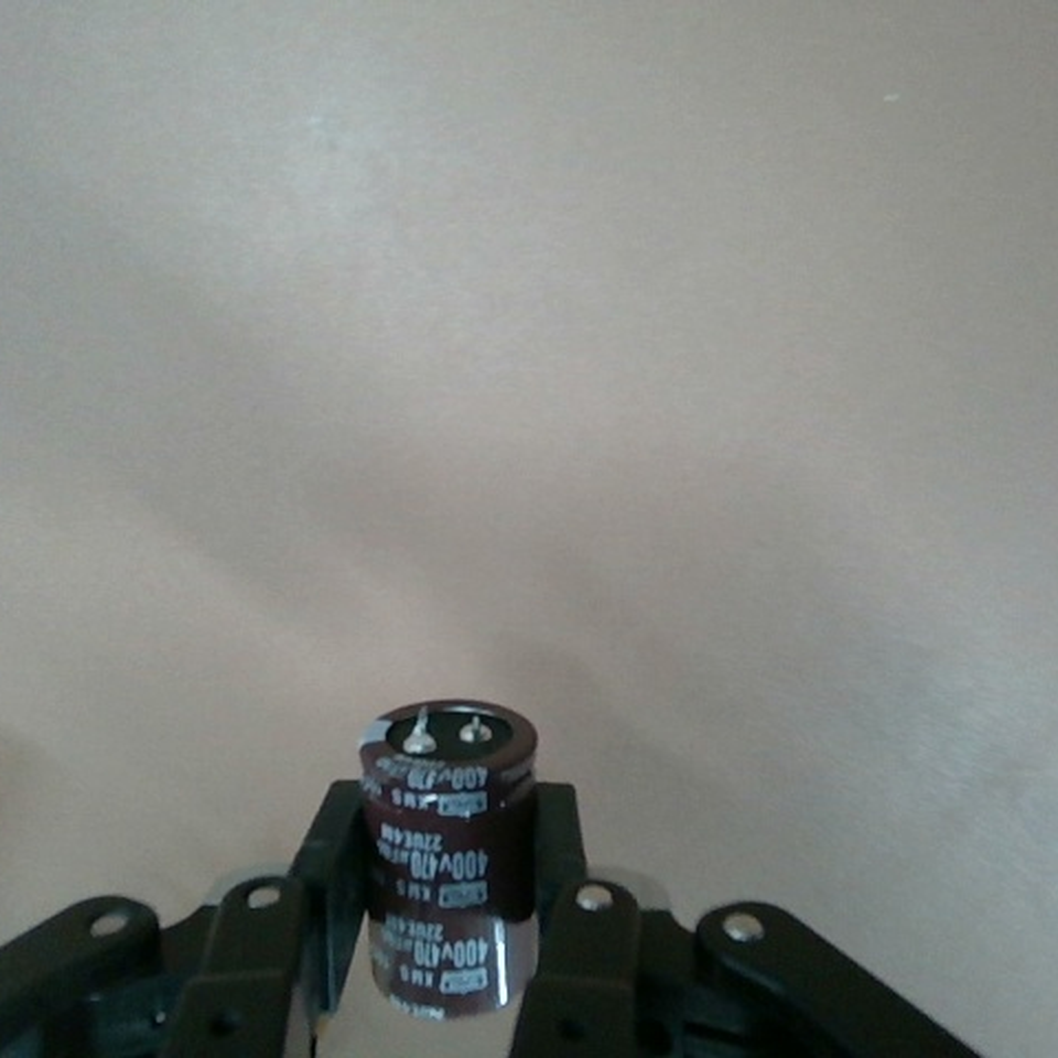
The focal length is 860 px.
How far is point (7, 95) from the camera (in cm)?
23.8
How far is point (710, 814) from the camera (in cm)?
25.8
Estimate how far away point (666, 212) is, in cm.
23.2
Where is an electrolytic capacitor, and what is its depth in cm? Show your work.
Pixel: (446, 772)
Edge pixels: (447, 702), (447, 1017)
Size in the image = 1017 - 702 = 315 px
Physical size ≈ 5.2 cm
Depth = focal length · physical size / size in the image = 860 · 5.2 / 315 = 14.2 cm
